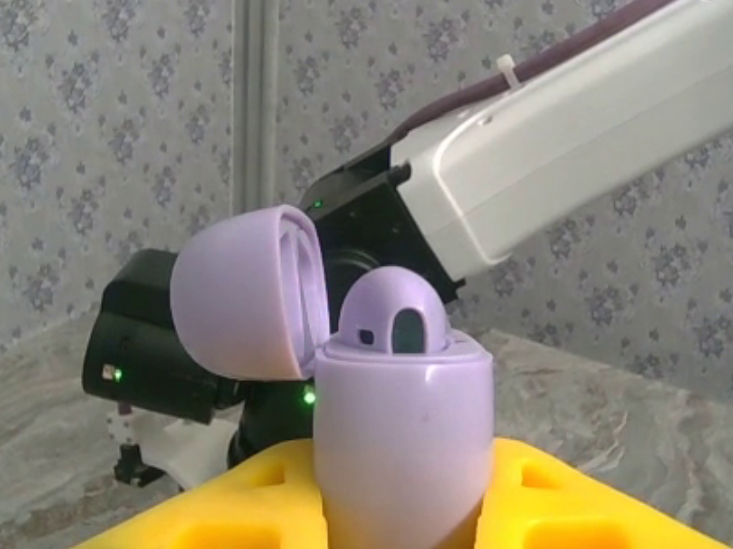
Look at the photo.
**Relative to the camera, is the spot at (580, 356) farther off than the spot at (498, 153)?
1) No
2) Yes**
2)

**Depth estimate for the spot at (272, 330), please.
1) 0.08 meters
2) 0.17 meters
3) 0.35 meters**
1)

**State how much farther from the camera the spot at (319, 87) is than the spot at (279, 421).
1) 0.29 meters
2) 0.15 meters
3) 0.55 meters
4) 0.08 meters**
3)

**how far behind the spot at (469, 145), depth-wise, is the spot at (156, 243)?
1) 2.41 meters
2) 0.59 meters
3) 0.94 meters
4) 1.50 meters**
2)

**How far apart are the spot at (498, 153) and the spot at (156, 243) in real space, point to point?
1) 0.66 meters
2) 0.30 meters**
1)

